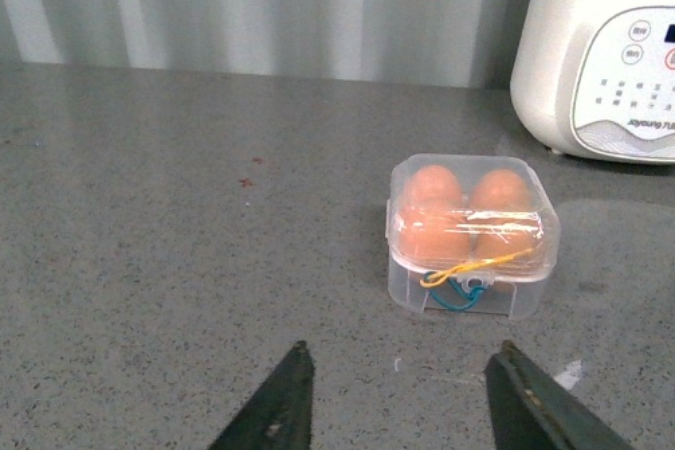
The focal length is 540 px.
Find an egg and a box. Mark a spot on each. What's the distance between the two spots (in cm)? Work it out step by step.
Egg: pixel (501, 191), depth ≈ 33.4 cm
Box: pixel (471, 219), depth ≈ 30.5 cm
Offset in the image plane ≈ 3.2 cm
Depth offset = 33.4 - 30.5 = 2.9 cm
Distance = sqrt(offset in the image plane^2 + depth offset^2) = sqrt(3.2^2 + 2.9^2) = 4.3 cm
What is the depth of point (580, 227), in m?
0.427
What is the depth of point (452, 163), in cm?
36.2
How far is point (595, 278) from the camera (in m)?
0.367
